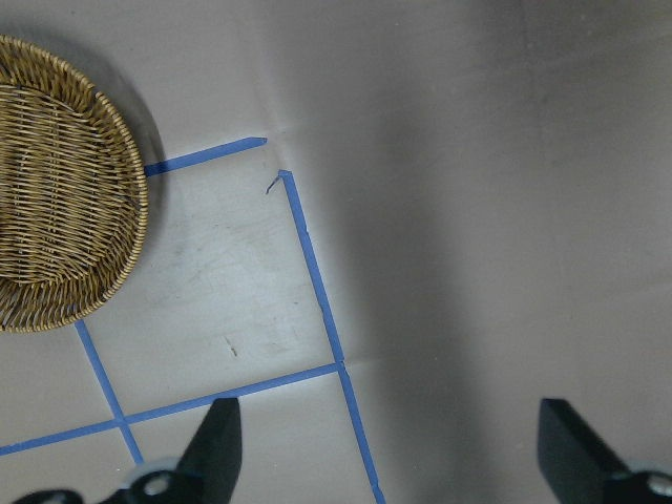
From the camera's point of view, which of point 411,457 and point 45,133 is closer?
point 45,133

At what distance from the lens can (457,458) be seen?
544 mm

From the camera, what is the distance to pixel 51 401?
506mm

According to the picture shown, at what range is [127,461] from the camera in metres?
0.53

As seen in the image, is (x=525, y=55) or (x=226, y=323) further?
(x=226, y=323)

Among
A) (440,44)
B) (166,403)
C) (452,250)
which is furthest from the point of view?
(166,403)

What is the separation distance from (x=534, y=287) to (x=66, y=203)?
453 millimetres

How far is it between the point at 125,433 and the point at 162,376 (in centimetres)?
8.1

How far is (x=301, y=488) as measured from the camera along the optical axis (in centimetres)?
54.9

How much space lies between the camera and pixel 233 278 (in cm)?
47.8

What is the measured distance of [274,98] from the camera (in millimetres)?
433

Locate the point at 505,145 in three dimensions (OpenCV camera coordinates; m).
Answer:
(0.148, -0.098, 0.452)

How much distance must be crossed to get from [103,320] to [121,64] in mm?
243

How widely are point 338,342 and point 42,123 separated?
33.8cm

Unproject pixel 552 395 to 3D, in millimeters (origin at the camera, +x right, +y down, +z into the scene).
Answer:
(222, 154, 524)

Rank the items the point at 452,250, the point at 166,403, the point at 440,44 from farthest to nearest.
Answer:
the point at 166,403, the point at 452,250, the point at 440,44

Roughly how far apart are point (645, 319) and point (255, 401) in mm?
415

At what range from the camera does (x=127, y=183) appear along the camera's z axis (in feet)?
1.42

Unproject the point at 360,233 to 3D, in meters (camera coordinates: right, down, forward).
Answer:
(0.015, -0.017, 0.470)

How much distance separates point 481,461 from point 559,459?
0.47 meters

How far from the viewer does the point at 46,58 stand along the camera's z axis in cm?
38.6

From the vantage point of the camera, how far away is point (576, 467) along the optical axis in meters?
0.11
